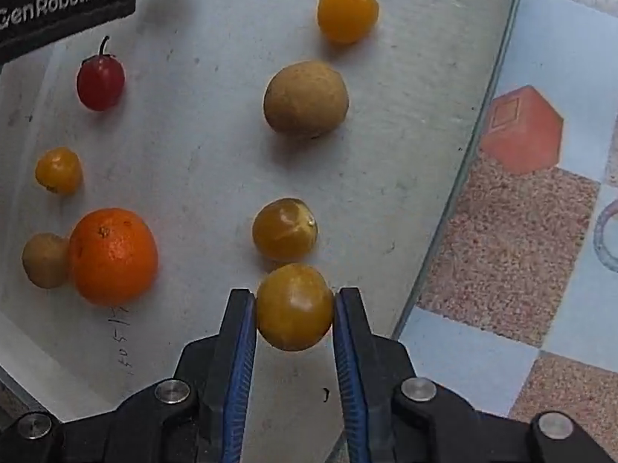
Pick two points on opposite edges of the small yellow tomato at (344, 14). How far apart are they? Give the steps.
Physical size ≈ 2.0 cm
Edge pixels: (317, 5), (374, 24)
Size in pixels = √((374 − 317)² + (24 − 5)²) = 60 px
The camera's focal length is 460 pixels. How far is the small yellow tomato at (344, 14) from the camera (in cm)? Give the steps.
Distance from the camera = focal length × physical size ÷ size in pixels = 460 × 2.0 ÷ 60 = 15.3 cm
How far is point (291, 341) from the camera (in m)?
0.11
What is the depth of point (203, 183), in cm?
17.6
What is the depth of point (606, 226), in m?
0.13
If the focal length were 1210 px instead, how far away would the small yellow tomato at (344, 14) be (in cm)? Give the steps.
Distance from the camera = focal length × physical size ÷ size in pixels = 1210 × 2.0 ÷ 60 = 40.3 cm
